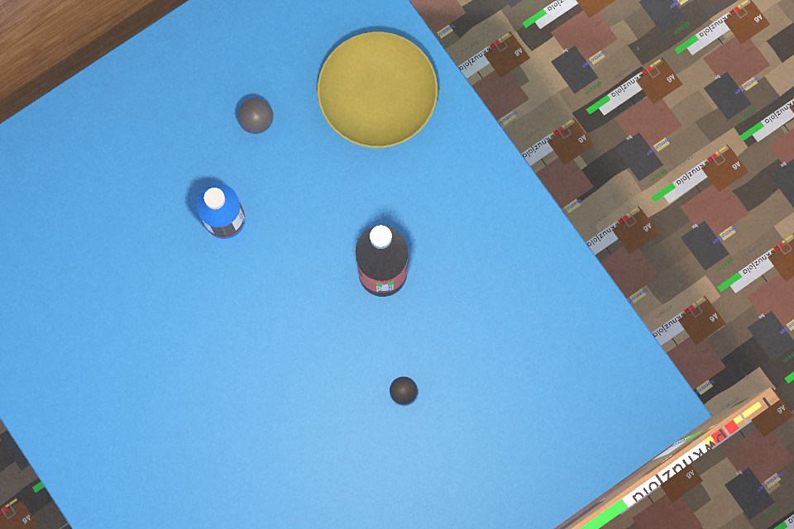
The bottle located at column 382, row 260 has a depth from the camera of 8 feet.
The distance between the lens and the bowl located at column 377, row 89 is 9 feet.
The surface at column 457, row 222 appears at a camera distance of 9 feet.
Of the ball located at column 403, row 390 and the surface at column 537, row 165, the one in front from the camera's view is the ball located at column 403, row 390.
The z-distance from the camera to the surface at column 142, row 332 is 9 feet.
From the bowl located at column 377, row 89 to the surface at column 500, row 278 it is 1 foot.
